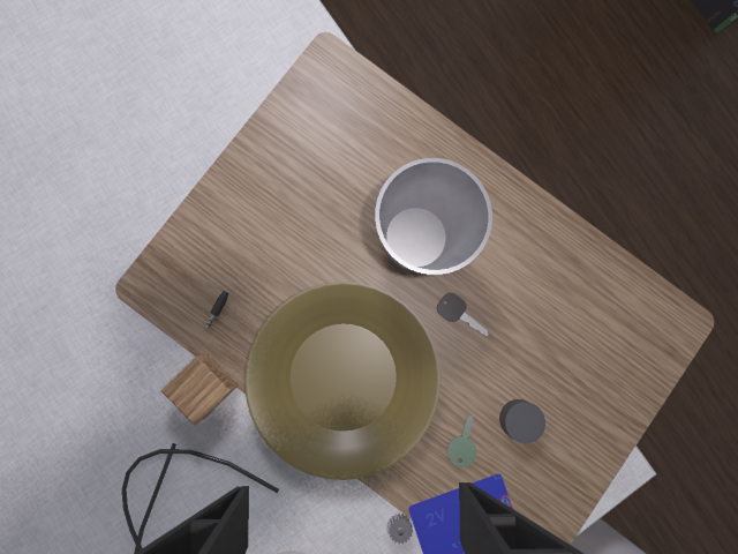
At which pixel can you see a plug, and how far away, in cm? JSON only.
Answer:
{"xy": [217, 307], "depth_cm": 44.3}

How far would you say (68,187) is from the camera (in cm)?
45.6

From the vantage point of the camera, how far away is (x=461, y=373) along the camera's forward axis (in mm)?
455

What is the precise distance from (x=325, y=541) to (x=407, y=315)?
8.04 inches

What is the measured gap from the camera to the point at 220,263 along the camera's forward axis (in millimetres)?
454

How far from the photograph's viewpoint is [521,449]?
452 mm

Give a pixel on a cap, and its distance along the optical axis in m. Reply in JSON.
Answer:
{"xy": [522, 420], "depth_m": 0.436}

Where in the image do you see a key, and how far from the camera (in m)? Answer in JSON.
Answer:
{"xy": [462, 447], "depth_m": 0.446}

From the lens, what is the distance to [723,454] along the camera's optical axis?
131.6 centimetres

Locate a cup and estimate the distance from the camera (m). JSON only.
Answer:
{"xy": [432, 216], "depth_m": 0.462}

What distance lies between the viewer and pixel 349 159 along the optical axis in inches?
18.41

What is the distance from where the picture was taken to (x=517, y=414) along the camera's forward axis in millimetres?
437

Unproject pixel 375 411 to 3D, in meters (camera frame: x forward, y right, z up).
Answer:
(0.445, 0.005, -0.116)

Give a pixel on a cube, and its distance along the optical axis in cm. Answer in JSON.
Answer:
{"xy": [200, 388], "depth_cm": 40.7}

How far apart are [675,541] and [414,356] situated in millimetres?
1265

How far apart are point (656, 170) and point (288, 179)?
1.253 m

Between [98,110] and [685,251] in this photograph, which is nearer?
[98,110]

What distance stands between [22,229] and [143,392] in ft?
0.585

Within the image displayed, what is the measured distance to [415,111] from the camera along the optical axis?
0.475 meters

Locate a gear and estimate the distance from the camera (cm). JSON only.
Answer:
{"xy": [401, 532], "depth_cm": 43.5}

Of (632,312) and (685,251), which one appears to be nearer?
(632,312)

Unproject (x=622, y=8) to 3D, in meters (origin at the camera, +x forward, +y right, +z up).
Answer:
(1.411, 0.691, 0.732)
